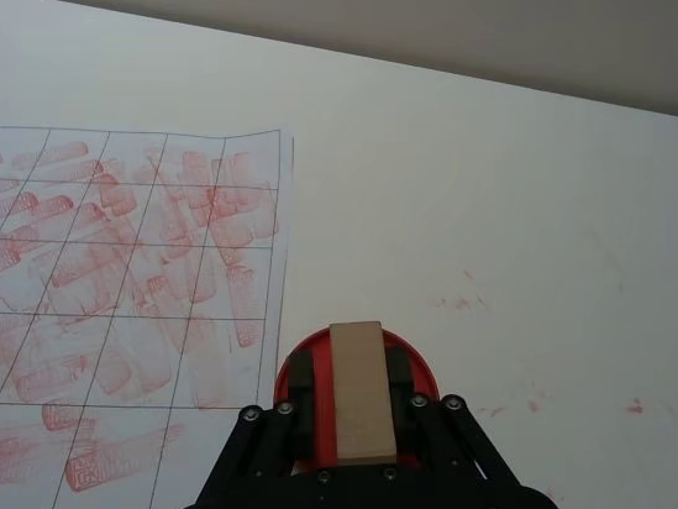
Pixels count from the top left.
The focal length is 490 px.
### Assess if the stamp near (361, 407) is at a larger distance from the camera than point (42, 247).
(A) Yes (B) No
(B) No

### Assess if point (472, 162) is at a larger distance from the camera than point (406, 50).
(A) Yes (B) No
(B) No

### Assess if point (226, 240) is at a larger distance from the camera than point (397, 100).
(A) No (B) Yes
(A) No

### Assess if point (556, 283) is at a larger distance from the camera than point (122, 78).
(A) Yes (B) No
(B) No

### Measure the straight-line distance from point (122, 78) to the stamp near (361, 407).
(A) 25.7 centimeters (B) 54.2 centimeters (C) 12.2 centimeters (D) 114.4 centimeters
(A) 25.7 centimeters

